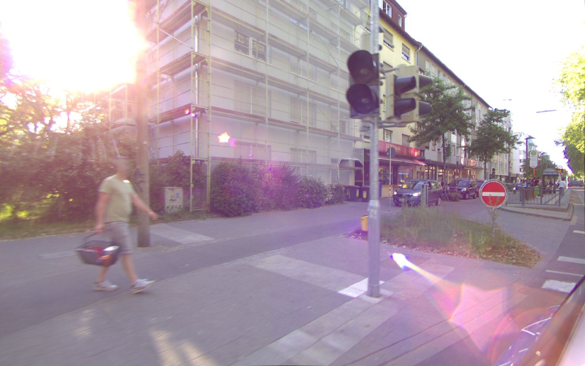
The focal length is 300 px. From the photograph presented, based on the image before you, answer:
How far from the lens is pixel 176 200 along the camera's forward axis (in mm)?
11650

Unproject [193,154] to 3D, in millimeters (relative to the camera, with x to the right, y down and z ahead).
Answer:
(-3718, -931, 11853)

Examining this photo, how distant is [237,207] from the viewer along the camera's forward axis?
39.4ft

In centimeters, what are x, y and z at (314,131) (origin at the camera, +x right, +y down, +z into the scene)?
(153, -273, 1800)

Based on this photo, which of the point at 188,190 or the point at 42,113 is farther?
the point at 42,113

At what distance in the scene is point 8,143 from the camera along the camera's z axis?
9.29 metres

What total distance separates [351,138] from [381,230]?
505 inches

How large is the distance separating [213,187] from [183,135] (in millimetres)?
3664

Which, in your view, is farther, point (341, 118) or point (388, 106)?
point (341, 118)

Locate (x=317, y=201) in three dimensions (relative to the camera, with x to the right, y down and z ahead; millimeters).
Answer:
(1523, 1122, 16142)

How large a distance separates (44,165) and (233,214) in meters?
6.23

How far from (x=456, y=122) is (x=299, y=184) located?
51.3 ft

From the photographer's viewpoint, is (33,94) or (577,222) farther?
(33,94)

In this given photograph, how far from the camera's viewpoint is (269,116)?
48.3 feet

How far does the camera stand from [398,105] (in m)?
3.84

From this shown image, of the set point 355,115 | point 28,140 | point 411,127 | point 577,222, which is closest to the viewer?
point 355,115

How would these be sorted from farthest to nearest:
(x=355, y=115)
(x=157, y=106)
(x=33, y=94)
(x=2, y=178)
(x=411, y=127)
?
(x=33, y=94) > (x=411, y=127) > (x=157, y=106) > (x=2, y=178) > (x=355, y=115)

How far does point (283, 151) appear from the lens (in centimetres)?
1649

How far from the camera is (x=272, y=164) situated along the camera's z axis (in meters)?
15.8

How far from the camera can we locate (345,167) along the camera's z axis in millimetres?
19683

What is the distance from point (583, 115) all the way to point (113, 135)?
66498 millimetres

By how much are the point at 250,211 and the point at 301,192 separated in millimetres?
3631

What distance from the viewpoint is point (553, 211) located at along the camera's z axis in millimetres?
13159
